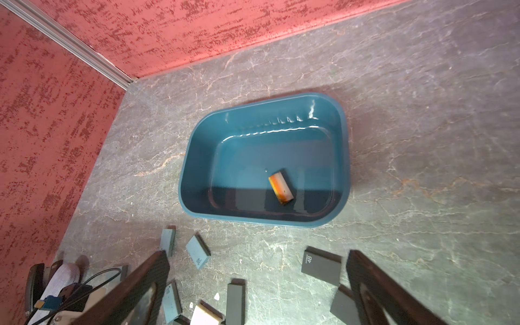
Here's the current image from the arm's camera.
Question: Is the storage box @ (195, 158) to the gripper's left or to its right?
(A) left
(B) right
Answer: (A) left

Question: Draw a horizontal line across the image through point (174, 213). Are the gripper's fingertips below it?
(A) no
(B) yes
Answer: (B) yes

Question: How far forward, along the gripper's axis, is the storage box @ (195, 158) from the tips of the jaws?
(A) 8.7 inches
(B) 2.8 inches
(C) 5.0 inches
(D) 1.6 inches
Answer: (A) 8.7 inches

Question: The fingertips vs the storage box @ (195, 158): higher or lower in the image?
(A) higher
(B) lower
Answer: (B) lower

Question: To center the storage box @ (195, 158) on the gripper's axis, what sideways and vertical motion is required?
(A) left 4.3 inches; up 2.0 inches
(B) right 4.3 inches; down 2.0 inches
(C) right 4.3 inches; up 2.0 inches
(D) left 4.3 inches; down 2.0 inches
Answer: (D) left 4.3 inches; down 2.0 inches

